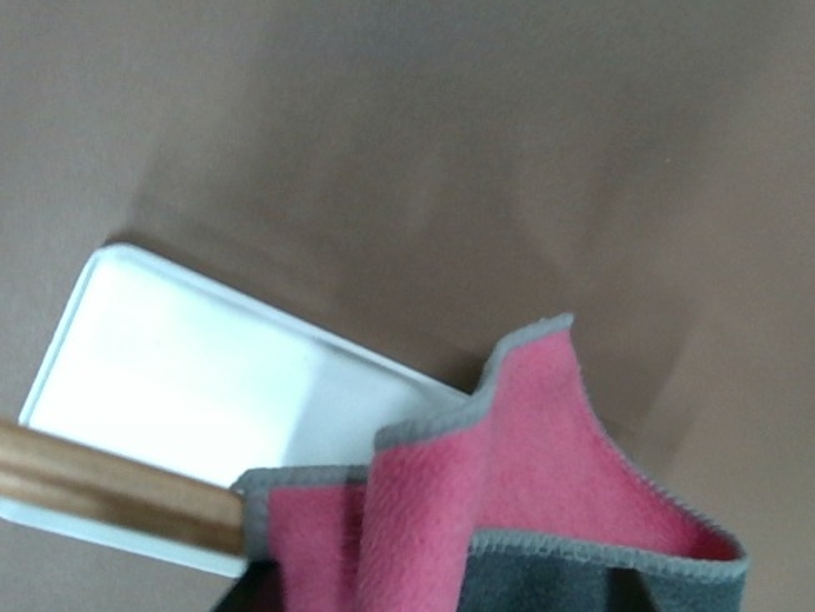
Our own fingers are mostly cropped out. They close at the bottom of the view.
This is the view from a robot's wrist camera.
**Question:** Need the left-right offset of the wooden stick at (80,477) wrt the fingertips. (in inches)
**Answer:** 2.9 inches to the left to line up with the wooden stick at (80,477).

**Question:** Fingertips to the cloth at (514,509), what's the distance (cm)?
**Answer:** Distance is 3.7 centimetres.

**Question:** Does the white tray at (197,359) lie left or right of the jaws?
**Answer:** For the white tray at (197,359), it's left.

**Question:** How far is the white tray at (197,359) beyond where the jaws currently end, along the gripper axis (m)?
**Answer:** The white tray at (197,359): 0.064 metres.

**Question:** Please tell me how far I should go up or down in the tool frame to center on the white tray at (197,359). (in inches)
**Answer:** For the arm to point straight at the white tray at (197,359), its up/down shift in the gripper's frame is 2.3 inches up.

